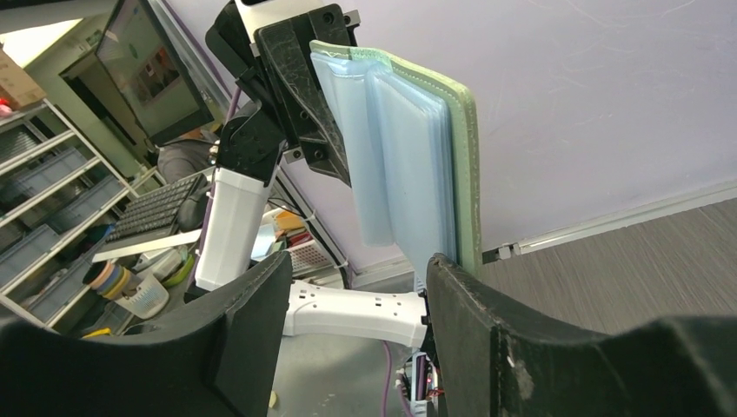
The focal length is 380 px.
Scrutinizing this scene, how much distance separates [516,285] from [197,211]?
1.851 ft

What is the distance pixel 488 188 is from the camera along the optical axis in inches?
29.56

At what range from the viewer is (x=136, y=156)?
163.99 inches

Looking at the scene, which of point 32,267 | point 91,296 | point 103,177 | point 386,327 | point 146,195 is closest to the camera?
point 386,327

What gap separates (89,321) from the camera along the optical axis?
10.418ft

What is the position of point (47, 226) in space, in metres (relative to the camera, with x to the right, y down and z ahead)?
(-2.734, 0.113, 3.211)

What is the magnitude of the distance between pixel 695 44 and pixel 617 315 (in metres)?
0.421

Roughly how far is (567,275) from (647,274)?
111mm

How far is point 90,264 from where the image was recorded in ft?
10.791

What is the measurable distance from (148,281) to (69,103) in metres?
2.111

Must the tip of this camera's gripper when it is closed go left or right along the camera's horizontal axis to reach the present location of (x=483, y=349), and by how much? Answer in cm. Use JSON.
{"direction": "right", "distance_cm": 2.8}

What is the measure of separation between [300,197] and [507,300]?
0.729 m

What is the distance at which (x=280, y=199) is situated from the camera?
0.791 metres

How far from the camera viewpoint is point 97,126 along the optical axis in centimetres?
390.7

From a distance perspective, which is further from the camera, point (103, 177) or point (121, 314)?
point (103, 177)

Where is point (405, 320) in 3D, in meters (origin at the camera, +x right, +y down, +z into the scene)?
(0.055, 0.141, 0.497)

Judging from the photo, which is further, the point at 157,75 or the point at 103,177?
the point at 103,177

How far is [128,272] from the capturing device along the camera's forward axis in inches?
120.16

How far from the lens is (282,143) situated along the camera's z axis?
1.201 ft

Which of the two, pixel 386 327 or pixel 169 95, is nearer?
pixel 386 327

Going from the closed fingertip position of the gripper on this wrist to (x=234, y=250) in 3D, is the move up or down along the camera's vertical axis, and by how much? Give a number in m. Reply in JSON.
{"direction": "down", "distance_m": 0.026}

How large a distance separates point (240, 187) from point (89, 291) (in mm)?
3705

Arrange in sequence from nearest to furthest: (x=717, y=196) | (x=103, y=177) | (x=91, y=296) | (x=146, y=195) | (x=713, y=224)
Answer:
(x=713, y=224) → (x=717, y=196) → (x=146, y=195) → (x=91, y=296) → (x=103, y=177)

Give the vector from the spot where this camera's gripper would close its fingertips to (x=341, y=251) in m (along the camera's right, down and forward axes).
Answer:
(-0.051, 0.072, 0.740)

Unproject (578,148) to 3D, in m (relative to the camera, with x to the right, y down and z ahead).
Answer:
(0.389, -0.118, 0.676)

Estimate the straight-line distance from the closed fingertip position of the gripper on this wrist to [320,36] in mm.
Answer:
165

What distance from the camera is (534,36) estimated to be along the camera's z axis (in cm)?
58.1
